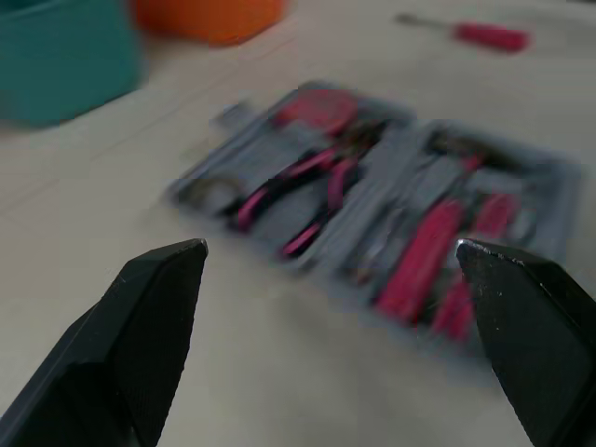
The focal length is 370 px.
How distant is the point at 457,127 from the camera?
30.2 cm

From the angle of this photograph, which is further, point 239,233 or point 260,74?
point 260,74

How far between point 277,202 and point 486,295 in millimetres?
185

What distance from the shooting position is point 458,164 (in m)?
0.275

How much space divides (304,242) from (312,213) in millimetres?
29

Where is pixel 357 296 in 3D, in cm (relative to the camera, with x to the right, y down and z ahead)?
(3.2, 4.0, 20.1)

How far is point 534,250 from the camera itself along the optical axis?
0.735 feet

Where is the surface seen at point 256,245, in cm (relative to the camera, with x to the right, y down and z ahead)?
(-2.6, 1.4, 22.9)

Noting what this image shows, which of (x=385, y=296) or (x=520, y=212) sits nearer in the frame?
(x=385, y=296)

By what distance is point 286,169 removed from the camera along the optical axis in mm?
272

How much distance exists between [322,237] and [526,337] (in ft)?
0.531

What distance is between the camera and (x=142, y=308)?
6.4 centimetres

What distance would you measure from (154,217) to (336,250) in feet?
0.432

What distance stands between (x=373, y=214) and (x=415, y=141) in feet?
0.293

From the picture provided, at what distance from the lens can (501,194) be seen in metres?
0.252

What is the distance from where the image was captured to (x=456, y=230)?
0.769 ft

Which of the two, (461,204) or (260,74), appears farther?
(260,74)

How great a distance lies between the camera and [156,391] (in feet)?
0.221

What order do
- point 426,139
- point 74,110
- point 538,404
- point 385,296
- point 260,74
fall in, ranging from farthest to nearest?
1. point 260,74
2. point 74,110
3. point 426,139
4. point 385,296
5. point 538,404

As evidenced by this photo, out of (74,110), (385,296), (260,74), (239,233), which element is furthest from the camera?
(260,74)

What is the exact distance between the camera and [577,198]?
0.811 ft

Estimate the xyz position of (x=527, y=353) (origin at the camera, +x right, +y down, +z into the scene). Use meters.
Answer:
(0.045, 0.026, 0.071)

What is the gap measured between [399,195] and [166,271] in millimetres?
208
